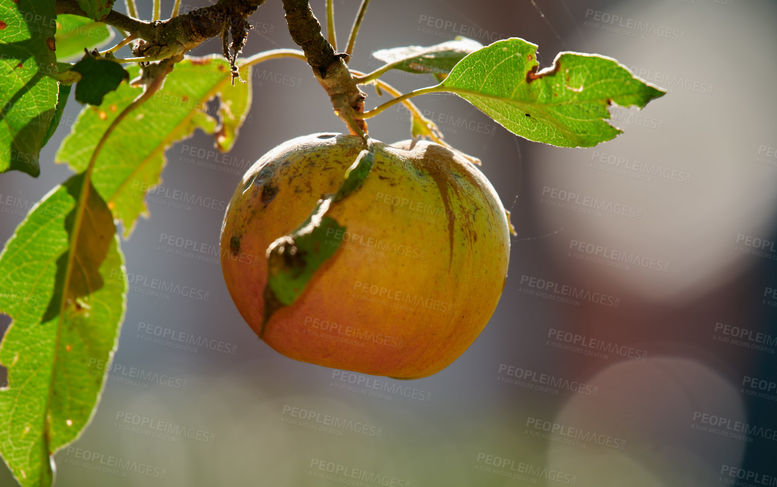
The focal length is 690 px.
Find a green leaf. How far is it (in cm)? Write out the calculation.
Position in the image: (548, 92)
Edges: (446, 78), (662, 95)
Apparent size = sqrt((662 - 446)**2 + (95 - 78)**2) = 217 px
True size ~ 5.3 cm
Distance from the camera = focal length * true size / apparent size = 690 * 5.3 / 217 = 16.9 cm
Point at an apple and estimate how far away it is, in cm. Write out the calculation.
Position in the image: (377, 259)
Edges: (223, 229), (505, 278)
Apparent size = sqrt((505 - 223)**2 + (278 - 229)**2) = 286 px
True size ~ 7.0 cm
Distance from the camera = focal length * true size / apparent size = 690 * 7.0 / 286 = 16.9 cm
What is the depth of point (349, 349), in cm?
17.2
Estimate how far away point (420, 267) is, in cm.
16.4
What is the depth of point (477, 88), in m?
0.175
